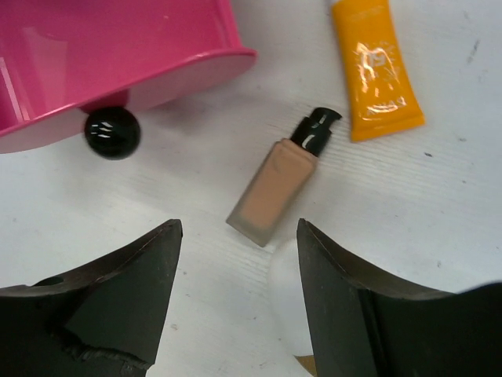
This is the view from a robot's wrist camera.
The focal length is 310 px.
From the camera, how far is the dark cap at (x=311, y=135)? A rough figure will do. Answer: roughly 20 centimetres
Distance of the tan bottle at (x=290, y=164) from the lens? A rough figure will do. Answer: roughly 19 centimetres
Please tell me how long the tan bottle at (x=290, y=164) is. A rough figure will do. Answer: roughly 10 centimetres
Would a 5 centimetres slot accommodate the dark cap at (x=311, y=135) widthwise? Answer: yes
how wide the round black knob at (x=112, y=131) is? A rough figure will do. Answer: roughly 3 centimetres
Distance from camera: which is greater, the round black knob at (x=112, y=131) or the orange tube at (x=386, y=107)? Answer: the orange tube
